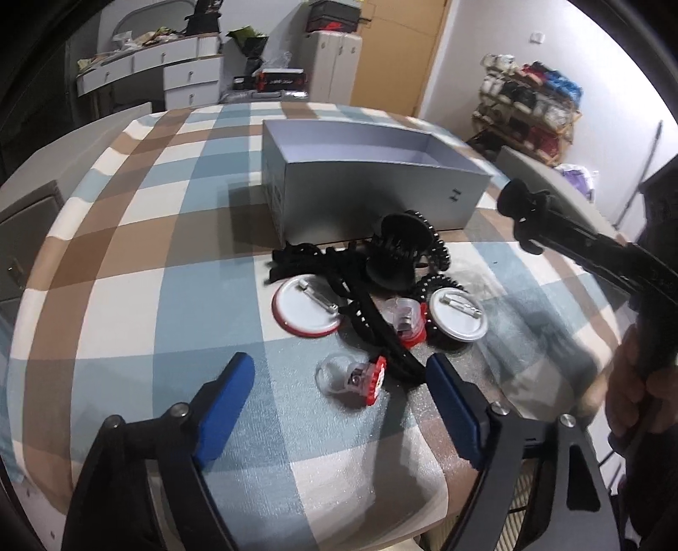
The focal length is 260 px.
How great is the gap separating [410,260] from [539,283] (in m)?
0.18

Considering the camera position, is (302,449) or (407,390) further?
(407,390)

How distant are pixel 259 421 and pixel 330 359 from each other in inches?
1.88

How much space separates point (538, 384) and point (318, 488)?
0.527 ft

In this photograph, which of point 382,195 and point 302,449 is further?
point 382,195

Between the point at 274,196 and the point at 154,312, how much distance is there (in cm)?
10.9

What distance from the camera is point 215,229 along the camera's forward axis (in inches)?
6.97

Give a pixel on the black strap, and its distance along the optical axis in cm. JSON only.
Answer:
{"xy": [373, 327], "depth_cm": 13.4}

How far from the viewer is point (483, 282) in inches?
7.55

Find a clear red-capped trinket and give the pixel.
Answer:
[352, 375]

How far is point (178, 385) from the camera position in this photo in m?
0.10

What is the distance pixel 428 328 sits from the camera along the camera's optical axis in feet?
0.48

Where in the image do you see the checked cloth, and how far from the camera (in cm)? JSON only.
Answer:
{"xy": [128, 262], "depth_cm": 14.3}

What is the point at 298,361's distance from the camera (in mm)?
127

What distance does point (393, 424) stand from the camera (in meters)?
0.11

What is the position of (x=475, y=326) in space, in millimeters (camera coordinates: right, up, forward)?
(83, -23, 144)

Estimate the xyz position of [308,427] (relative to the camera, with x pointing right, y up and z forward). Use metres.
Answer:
(-0.014, -0.063, 0.107)

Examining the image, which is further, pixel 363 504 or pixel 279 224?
pixel 279 224

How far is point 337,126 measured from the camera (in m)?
0.20

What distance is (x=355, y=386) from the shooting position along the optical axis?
0.11 m
